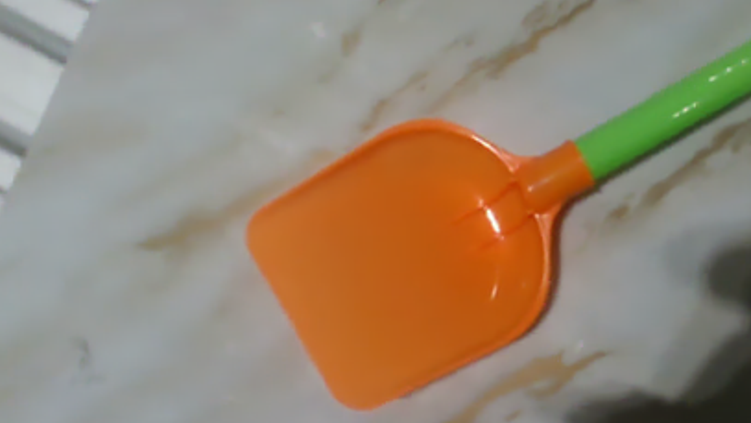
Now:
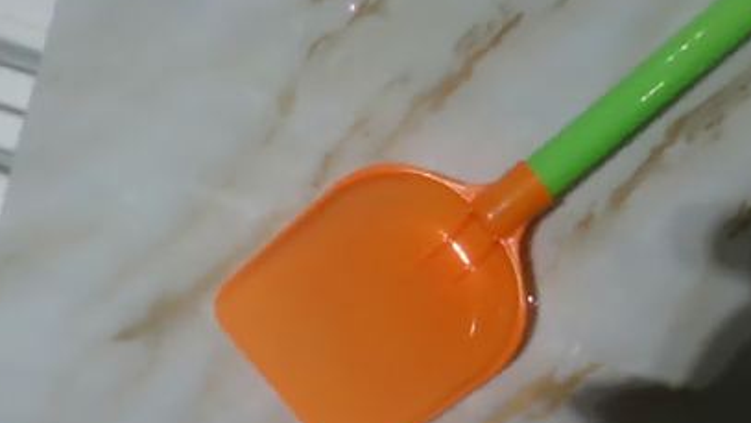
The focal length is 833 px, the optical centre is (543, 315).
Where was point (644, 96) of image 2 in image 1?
[700, 99]
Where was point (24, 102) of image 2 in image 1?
out of view
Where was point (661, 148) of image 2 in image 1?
[706, 153]
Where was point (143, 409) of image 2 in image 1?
[155, 320]
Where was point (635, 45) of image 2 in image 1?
[698, 48]
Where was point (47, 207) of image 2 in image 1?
[94, 106]
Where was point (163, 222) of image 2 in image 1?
[206, 140]
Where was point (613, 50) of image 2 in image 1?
[675, 50]
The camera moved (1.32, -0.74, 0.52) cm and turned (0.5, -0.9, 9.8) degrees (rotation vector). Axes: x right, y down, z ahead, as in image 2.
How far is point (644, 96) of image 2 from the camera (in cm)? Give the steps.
In image 1: (700, 99)
Lens distortion: small
Without the rotation = (700, 99) rotated by (-0.5, 0.9, -9.8) degrees = (675, 81)
Parallax in x = 675 − 644 = 31 px
Pixels from centre = 675 − 543 = 132 px
Depth = (focal length × move right − pixels from centre × move ahead) / parallax = (833 × 1.32 − 132 × 0.52) / 31 = (1099.56 − 68.64) / 31 = 1030.92 / 31 = 33.3 cm
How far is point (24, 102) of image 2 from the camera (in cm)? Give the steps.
In image 1: out of view, so can't triangulate
Estimated depth ≈ 36.4 cm
